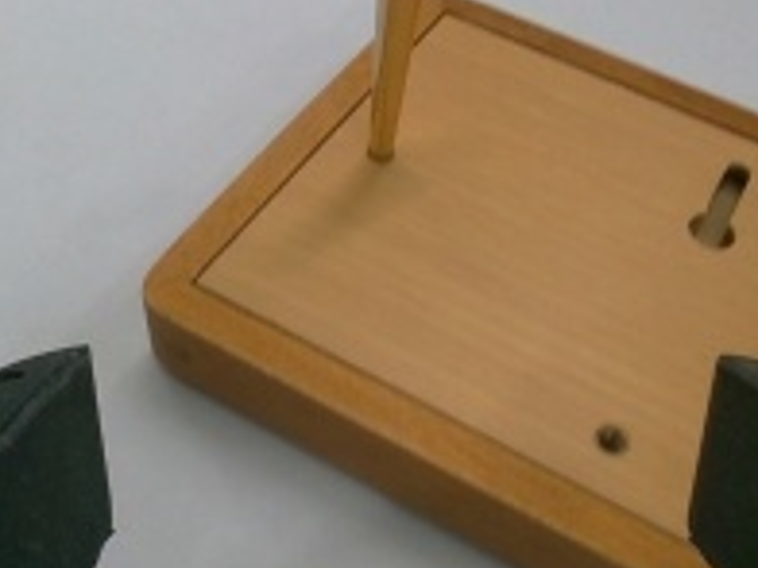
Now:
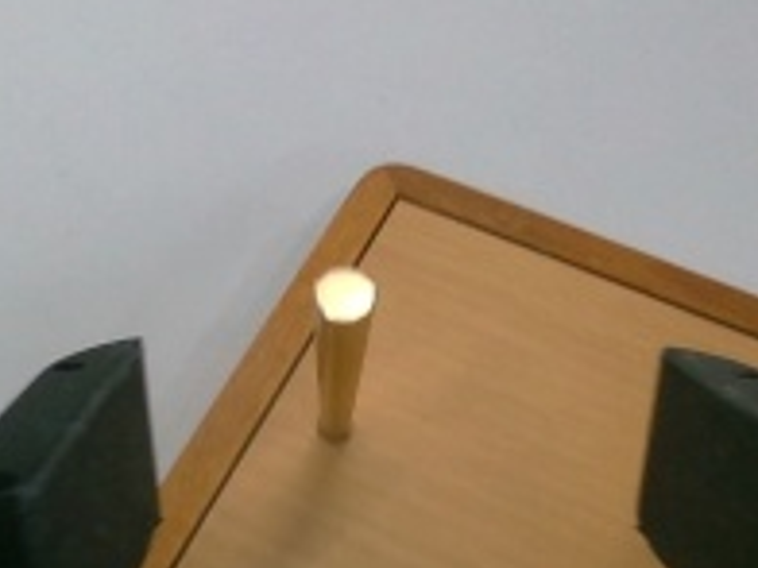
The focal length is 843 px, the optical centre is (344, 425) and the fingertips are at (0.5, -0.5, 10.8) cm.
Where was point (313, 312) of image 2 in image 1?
[369, 78]
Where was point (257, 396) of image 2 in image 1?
[320, 126]
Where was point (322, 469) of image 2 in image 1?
[368, 178]
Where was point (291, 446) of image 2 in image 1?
[344, 160]
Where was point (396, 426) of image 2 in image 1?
[433, 158]
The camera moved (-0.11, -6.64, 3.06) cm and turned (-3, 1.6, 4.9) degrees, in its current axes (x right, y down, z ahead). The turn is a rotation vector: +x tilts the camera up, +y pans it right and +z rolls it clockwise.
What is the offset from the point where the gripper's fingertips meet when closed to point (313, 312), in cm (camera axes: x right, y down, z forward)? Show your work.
Same point in image 1: (369, 78)
Lens distortion: small
Without the rotation = (369, 78) rotated by (3, -1.6, -4.9) degrees = (313, 25)
Parallax in y = 25 - 312 = -287 px
Pixels from centre = 25 - 425 = -400 px
Depth = (focal length · move down - pixels from centre · move ahead) / parallax = (843 · (-6.64) - (-400) · 3.06) / (-287) = (-5597.52 - (-1224)) / (-287) = -4373.52 / (-287) = 15.2 cm
Right of the camera = (x - centre x) · depth / focal length = (313 - 344) · 15.2 / 843 = -0.6 cm
Down from the camera = (y - centre y) · depth / focal length = (312 - 425) · 15.2 / 843 = -2.0 cm
From the fingertips = (right, down, depth) - fingertips = (-0.6, -2.0, 15.2) - (0.5, -0.5, 10.8) = (-1.1, -1.5, 4.4) cm
Between the fingers? no
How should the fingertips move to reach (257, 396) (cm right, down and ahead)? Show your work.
Same point in image 1: (320, 126)
Lens distortion: small
Without the rotation = (320, 126) rotated by (3, -1.6, -4.9) degrees = (268, 79)
Parallax in y = 79 - 396 = -317 px
Pixels from centre = 79 - 425 = -346 px
Depth = (focal length · move down - pixels from centre · move ahead) / parallax = (843 · (-6.64) - (-346) · 3.06) / (-317) = (-5597.52 - (-1058.76)) / (-317) = -4538.76 / (-317) = 14.3 cm
Right of the camera = (x - centre x) · depth / focal length = (257 - 344) · 14.3 / 843 = -1.5 cm
Down from the camera = (y - centre y) · depth / focal length = (396 - 425) · 14.3 / 843 = -0.5 cm
From the fingertips = (right, down, depth) - fingertips = (-1.5, -0.5, 14.3) - (0.5, -0.5, 10.8) = (-2.0, 0.0, 3.5) cm
Between the fingers? no
